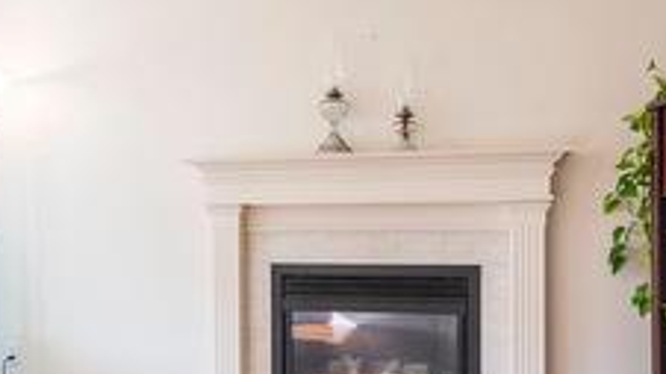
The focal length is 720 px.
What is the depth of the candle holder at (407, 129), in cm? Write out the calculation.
Edge pixels: (404, 103), (407, 149)
True span ≈ 20.2 cm
Apparent span = √((407 - 404)² + (149 - 103)²) = 46 px
Distance = focal length × true span / apparent span = 720 × 20.2 / 46 = 316.2 cm
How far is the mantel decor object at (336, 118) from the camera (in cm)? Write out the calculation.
Edge pixels: (335, 85), (335, 153)
True span ≈ 30.4 cm
Apparent span = 153 - 85 = 68 px
Distance = focal length × true span / apparent span = 720 × 30.4 / 68 = 321.9 cm
